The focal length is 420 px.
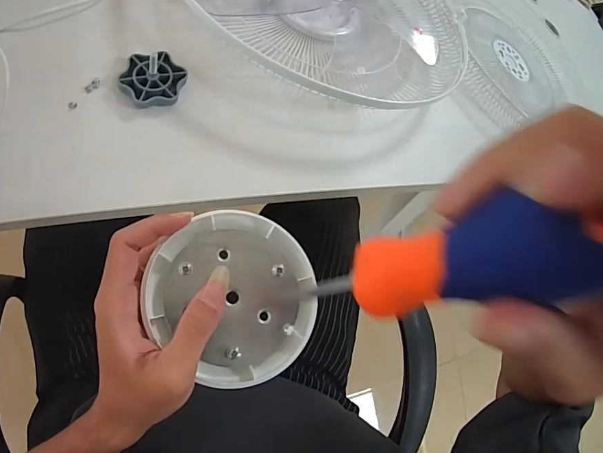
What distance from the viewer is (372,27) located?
60.1 cm

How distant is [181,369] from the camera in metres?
0.21

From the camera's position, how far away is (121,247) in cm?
22.2

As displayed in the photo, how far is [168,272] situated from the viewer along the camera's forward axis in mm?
236

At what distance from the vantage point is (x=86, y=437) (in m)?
0.23

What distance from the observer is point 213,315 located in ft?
0.75

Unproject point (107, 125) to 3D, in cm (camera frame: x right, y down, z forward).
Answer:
(-20.1, -11.0, 40.5)

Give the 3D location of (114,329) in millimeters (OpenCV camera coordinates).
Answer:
(-101, 57, 210)

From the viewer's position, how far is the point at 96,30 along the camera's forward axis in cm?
44.4

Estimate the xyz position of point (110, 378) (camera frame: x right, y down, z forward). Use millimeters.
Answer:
(-108, 89, 215)

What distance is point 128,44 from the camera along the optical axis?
0.45m

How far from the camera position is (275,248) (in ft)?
0.85
